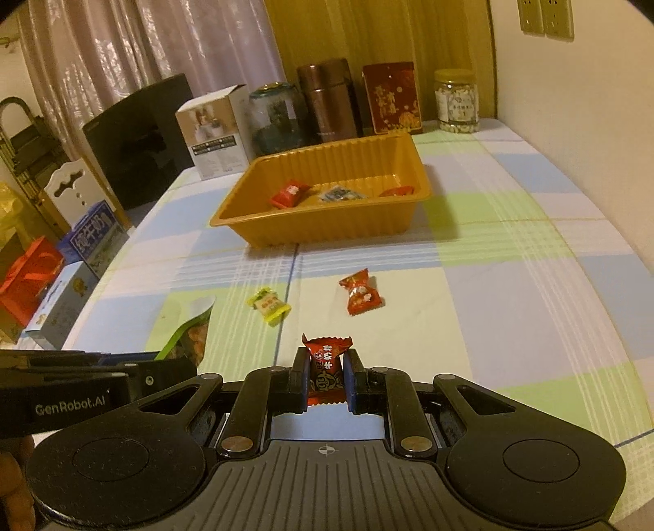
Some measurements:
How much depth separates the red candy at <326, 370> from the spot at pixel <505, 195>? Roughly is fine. It's 25 centimetres farther away.
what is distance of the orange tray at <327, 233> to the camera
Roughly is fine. Somewhere near 38 centimetres.
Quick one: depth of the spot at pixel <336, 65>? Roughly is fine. It's about 50 centimetres away.
